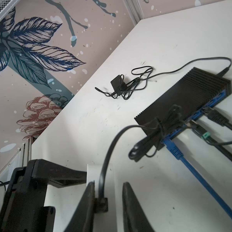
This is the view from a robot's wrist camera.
From fingertips to the plug located at x=102, y=204, what's the distance?
1.0 cm
